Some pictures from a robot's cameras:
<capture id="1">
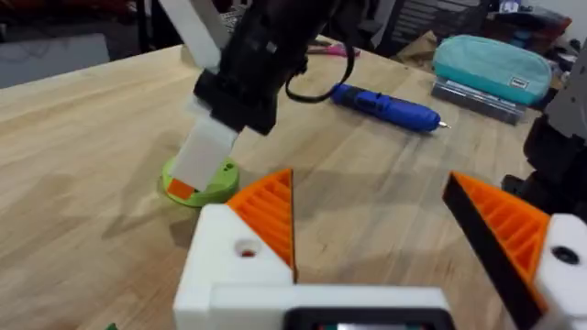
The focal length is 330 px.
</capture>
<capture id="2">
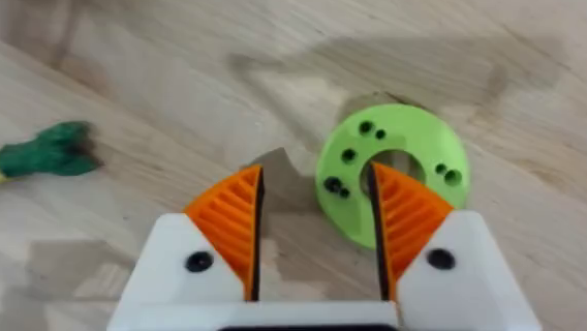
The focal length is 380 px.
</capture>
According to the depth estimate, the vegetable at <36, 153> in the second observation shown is 234 millimeters from the camera.
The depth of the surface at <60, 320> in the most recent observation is 282 millimeters.
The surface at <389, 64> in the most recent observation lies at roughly 226 millimeters from the camera.
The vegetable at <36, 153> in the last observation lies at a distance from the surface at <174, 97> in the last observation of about 88 millimeters.
